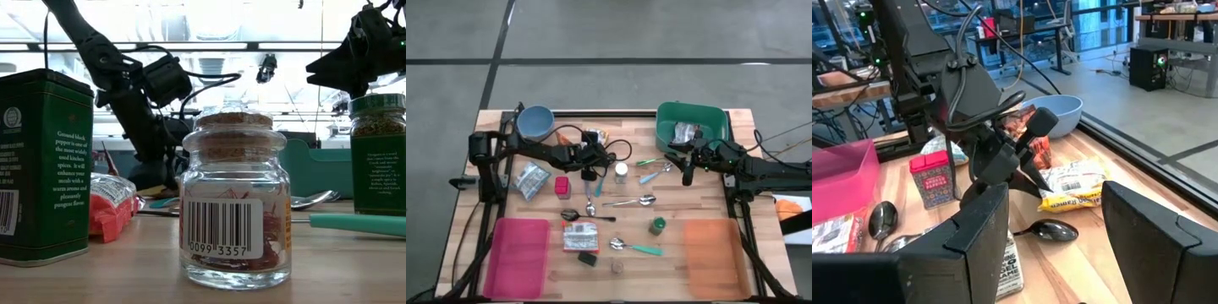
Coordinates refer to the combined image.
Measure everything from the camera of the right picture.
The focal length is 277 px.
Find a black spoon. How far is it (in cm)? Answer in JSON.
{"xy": [1049, 230], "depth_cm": 36.9}
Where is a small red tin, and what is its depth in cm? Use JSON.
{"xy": [935, 179], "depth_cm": 45.2}
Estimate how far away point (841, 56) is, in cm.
219.6
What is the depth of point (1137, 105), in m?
3.121
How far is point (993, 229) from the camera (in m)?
0.078
